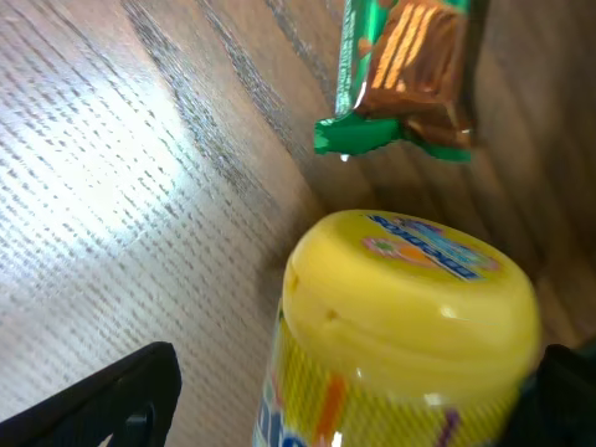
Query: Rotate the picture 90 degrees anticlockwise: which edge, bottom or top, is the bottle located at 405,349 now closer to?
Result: Top.
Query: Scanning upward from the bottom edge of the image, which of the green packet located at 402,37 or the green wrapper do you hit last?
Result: The green packet.
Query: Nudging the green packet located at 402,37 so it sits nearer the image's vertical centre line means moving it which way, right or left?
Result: Left.
